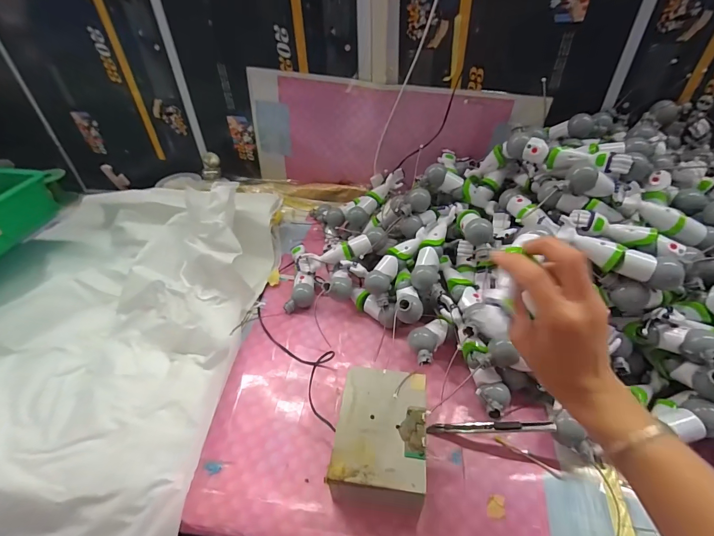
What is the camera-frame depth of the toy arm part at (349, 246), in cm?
56.2
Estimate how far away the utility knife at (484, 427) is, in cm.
39.9
